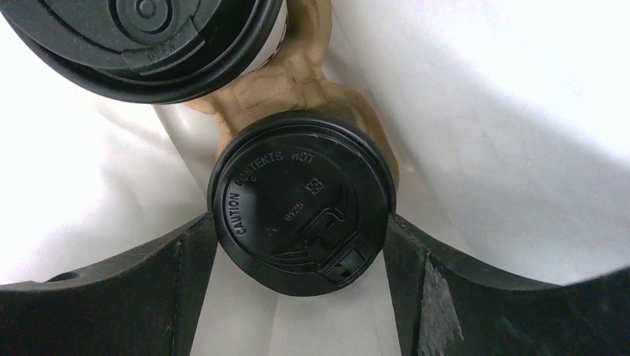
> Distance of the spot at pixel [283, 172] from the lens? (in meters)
0.133 meters
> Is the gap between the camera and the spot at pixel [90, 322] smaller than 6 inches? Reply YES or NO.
YES
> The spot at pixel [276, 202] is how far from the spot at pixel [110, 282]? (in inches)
3.0 inches
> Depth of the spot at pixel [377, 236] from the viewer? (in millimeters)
142 millimeters
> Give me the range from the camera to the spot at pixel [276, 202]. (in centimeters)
13.9 centimeters
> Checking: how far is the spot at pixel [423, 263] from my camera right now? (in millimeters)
94 millimeters
